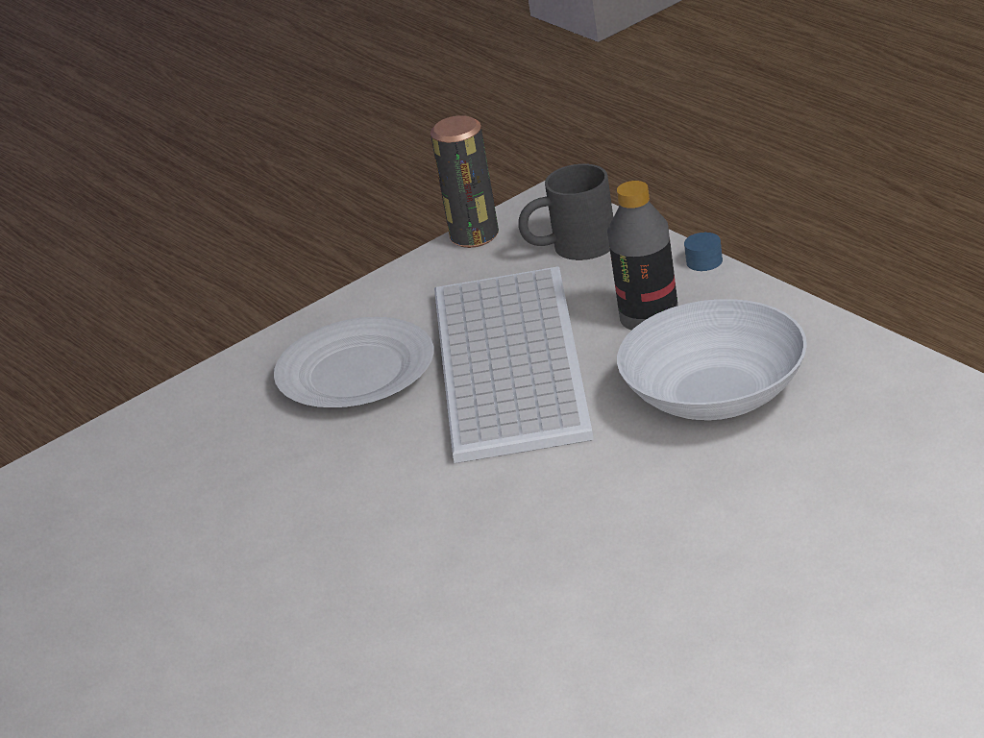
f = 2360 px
Operator: Estimate depth: the bottle near [640, 257].
[A] 3.9 feet [B] 7.4 feet
Robot: B
Operator: How far apart, point to point, are the plate near [354, 361] and the bowl near [712, 357]?
[A] 0.8 feet [B] 1.2 feet
Robot: B
Operator: How far is the plate near [354, 361] from where the picture was taken?
[A] 7.7 feet [B] 11.5 feet
Robot: A
Operator: I'd like the distance from the camera to the can near [464, 181].
[A] 8.0 feet [B] 13.0 feet
Robot: A
Operator: does the camera sit more than 5 feet from the bowl near [712, 357]
[A] Yes [B] No
Robot: A
